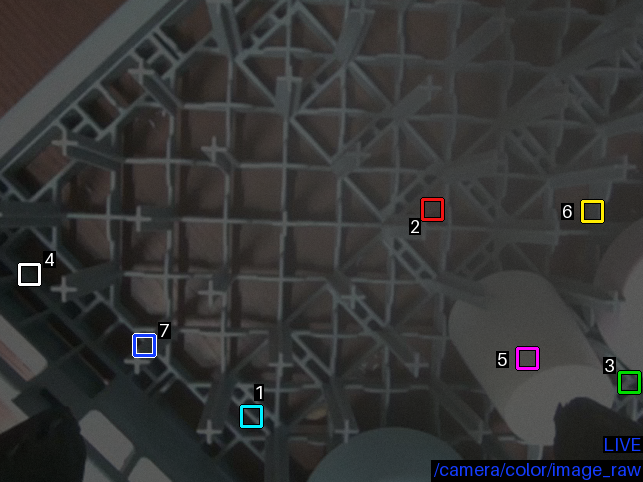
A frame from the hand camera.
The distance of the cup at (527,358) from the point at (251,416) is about 19 cm.
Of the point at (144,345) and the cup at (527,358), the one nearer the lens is the cup at (527,358).
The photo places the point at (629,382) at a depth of 36 cm.
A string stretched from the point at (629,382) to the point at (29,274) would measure 43 cm.
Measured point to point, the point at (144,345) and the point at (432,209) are 21 cm apart.
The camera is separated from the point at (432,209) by 35 cm.
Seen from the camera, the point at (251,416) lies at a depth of 35 cm.
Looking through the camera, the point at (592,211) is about 37 cm away.
